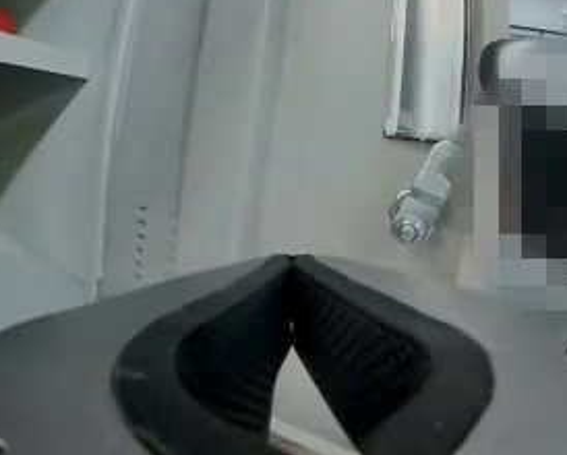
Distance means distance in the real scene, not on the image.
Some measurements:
**Question:** How far from the spot at pixel <265, 336> is the spot at pixel <131, 240>? No need to be exact. Don't use digits.
**Answer:** eight inches

**Question:** whats closer to the camera the spot at pixel <131, 240> or the spot at pixel <276, 344>
**Answer:** the spot at pixel <276, 344>

**Question:** How far apart, point to point, are the spot at pixel <96, 38> and the spot at pixel <48, 172>? No need to be exact. Don't use digits.
**Answer:** five inches

**Question:** Say whether the spot at pixel <255, 354> is located less than 8.1 inches from the camera that shot this. Yes or no?
**Answer:** yes

**Question:** the depth at the spot at pixel <48, 172>? No need to be exact. Don't use digits.
**Answer:** ten inches

